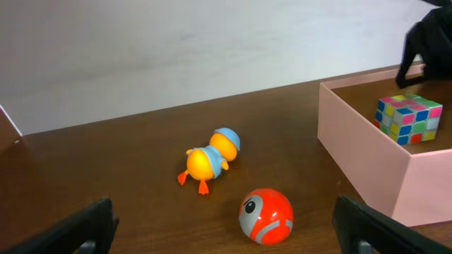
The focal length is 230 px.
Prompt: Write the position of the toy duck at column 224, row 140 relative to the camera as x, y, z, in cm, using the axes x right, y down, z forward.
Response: (-0.3, 2.1, 37.3)

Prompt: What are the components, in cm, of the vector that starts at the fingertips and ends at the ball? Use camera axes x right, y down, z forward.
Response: (3.9, 5.0, 13.0)

